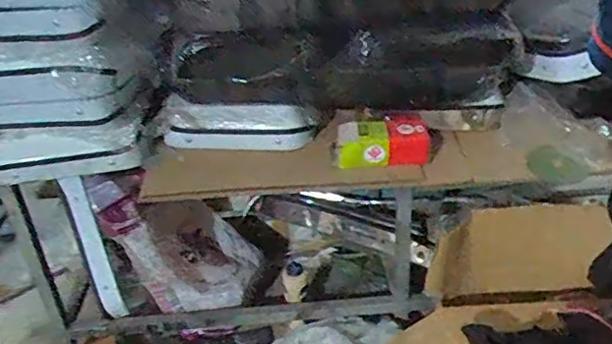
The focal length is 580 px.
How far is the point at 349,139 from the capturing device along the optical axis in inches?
41.96

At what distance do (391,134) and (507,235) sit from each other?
0.422 m

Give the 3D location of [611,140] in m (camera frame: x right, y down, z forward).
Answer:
(0.524, -0.055, 1.001)

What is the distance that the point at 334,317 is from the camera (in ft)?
4.668

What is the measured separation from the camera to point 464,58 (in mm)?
1034

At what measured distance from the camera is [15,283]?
176.2cm

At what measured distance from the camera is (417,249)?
1.482m

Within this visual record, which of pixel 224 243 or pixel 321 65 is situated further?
pixel 224 243

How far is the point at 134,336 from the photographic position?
141.3 cm

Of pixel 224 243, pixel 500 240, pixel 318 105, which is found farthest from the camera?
pixel 224 243

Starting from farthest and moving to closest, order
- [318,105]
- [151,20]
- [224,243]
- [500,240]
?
[224,243]
[500,240]
[318,105]
[151,20]

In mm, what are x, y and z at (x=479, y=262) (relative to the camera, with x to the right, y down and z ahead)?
(378, 198, 1268)

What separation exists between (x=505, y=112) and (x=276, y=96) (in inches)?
17.34

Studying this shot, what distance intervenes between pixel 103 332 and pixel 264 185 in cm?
65.5

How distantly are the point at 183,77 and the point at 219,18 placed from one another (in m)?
0.144

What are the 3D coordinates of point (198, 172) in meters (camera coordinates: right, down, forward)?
(-0.194, 0.001, 1.049)

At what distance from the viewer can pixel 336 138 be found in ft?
3.546

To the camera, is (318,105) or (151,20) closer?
(151,20)

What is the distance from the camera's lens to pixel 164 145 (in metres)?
1.119

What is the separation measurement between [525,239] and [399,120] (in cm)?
43.7

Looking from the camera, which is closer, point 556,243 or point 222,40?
point 222,40

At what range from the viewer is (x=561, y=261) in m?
1.304

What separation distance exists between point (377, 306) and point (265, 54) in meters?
0.721
